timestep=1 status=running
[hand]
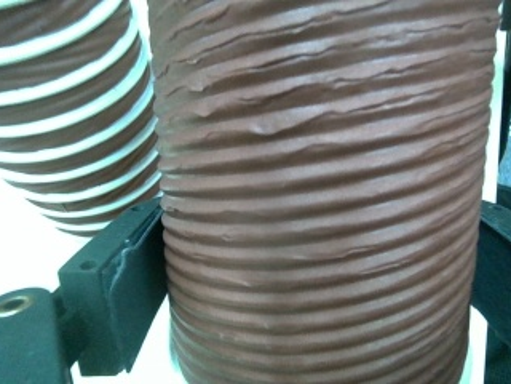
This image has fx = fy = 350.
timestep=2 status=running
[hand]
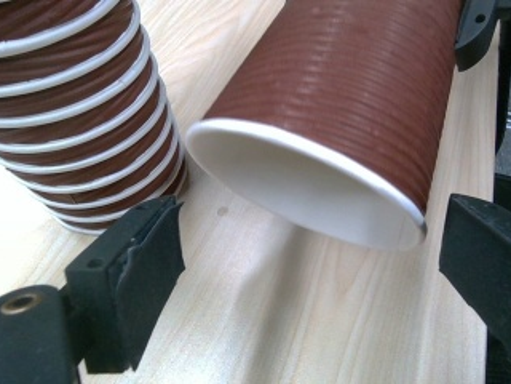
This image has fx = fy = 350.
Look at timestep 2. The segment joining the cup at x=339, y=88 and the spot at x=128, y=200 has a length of 13.7 centimetres.
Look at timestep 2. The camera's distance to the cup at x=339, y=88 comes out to 8.7 centimetres.
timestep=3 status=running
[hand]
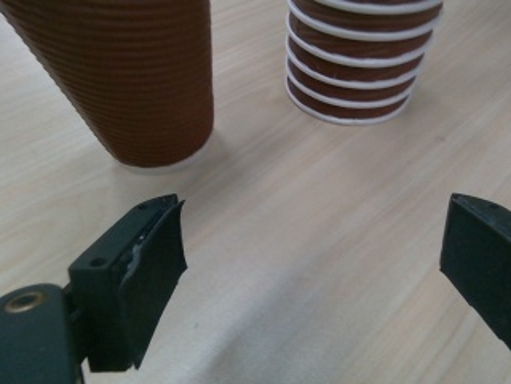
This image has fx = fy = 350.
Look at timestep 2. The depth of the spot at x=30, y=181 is 16.9 centimetres.
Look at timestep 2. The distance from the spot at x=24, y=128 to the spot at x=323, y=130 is 12.0 centimetres.
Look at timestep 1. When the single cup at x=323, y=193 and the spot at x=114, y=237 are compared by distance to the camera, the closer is the single cup at x=323, y=193.
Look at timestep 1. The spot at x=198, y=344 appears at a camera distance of 7.0 centimetres.
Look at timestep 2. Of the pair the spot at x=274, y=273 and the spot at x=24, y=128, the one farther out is the spot at x=274, y=273.
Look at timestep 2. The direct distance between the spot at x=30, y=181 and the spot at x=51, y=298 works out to 12.7 centimetres.
